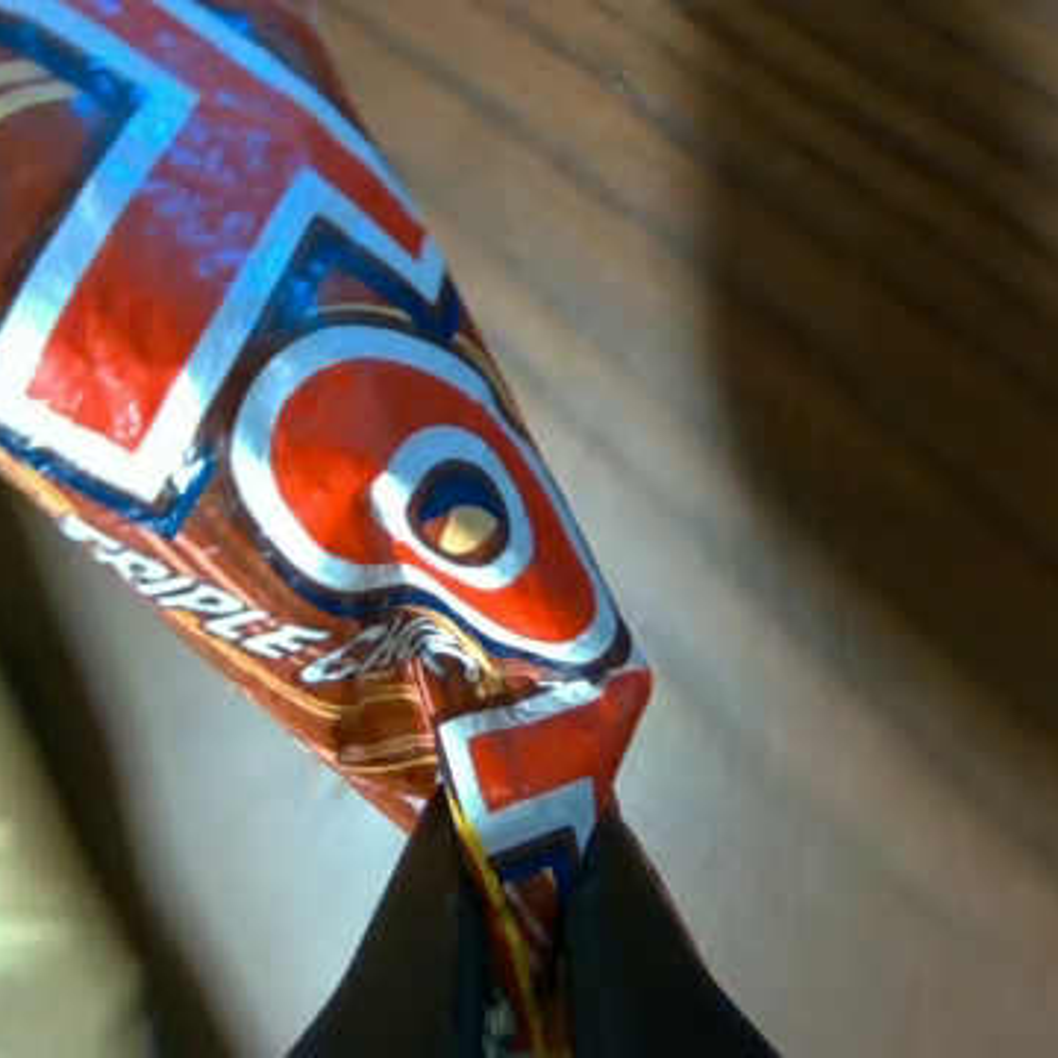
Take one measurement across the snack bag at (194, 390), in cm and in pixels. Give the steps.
True size ≈ 3.6 cm
Endpoints: (62, 524), (399, 183)
Size in the image = √((399 - 62)² + (524 - 183)²) = 479 px
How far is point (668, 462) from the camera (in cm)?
13.8
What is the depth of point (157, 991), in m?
0.202
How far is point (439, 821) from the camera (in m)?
0.083
